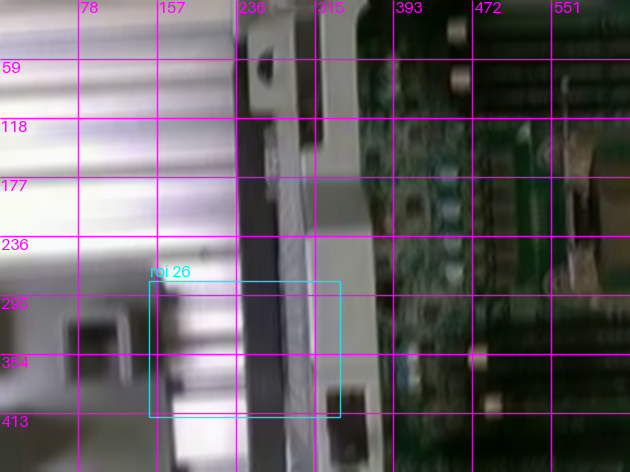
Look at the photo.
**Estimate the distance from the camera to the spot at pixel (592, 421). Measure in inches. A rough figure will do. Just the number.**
14

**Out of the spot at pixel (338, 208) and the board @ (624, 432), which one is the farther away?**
board @ (624, 432)

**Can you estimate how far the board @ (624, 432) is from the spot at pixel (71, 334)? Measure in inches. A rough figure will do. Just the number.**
9

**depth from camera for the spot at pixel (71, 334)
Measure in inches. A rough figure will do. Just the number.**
13

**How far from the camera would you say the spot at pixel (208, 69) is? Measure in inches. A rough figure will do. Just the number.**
15

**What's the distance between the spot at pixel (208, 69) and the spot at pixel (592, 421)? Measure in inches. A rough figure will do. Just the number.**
9

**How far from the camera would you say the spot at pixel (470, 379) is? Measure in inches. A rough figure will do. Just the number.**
14

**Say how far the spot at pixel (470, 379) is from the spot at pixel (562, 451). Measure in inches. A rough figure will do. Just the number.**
2

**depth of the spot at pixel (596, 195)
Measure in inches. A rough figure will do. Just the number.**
15

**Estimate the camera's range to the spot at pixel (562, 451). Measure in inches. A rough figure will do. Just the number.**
14

